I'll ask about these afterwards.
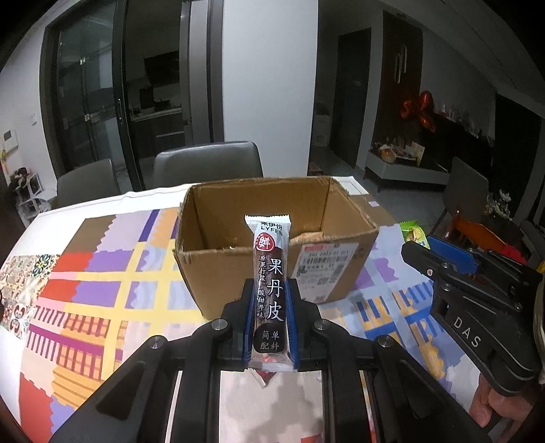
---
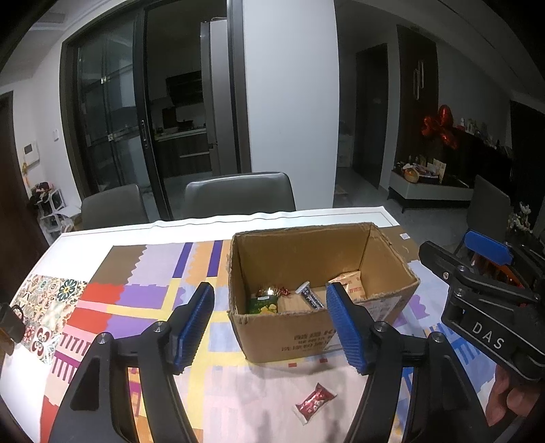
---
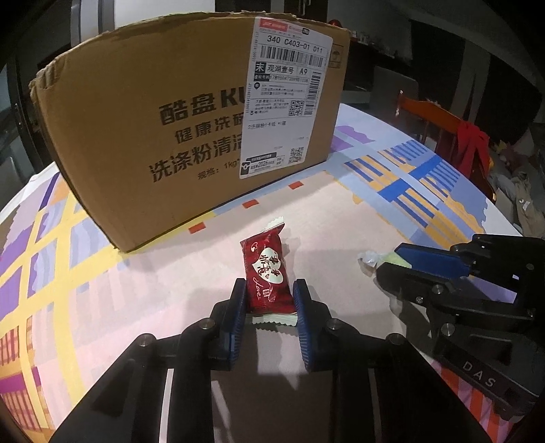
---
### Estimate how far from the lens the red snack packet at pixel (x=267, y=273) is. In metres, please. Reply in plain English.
Estimated at 0.113 metres.

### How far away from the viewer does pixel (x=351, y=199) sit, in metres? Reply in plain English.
It's 0.188 metres away.

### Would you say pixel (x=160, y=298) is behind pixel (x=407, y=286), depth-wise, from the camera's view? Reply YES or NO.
YES

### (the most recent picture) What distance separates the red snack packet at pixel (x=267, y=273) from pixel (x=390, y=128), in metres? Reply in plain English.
That's roughly 0.403 metres.

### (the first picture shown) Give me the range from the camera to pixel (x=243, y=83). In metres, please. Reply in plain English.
Looks like 1.051 metres.

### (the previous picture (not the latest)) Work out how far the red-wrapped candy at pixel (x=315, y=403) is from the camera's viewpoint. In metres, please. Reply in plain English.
0.210 metres or so.

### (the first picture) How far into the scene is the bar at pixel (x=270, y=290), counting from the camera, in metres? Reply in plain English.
It's 0.108 metres away.

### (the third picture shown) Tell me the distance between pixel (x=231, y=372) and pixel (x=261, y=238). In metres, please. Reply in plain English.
Just about 0.081 metres.

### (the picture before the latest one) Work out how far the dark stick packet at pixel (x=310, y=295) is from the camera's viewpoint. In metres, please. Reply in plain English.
Estimated at 0.366 metres.

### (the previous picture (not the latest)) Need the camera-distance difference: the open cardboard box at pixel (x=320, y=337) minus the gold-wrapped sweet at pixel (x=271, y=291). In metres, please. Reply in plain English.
Something like -0.131 metres.

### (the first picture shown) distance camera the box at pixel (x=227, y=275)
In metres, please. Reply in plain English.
Around 0.223 metres.

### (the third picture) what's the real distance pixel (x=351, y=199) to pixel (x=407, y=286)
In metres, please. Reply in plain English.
It comes to 0.109 metres.

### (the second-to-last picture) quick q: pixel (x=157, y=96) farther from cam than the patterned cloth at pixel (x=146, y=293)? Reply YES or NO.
YES

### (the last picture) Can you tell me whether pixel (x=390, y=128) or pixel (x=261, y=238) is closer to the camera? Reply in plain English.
Closer: pixel (x=261, y=238)

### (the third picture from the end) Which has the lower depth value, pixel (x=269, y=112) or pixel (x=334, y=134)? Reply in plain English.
Pixel (x=269, y=112) is nearer the lens.

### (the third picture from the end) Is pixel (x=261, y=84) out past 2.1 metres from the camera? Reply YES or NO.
NO

